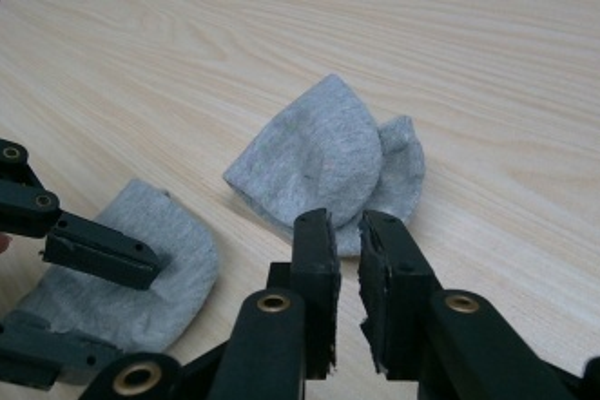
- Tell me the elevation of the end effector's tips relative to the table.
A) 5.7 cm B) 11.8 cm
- A)
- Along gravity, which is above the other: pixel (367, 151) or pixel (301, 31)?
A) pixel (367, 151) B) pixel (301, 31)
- A)
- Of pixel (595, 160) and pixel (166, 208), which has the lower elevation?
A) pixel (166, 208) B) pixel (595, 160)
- B)
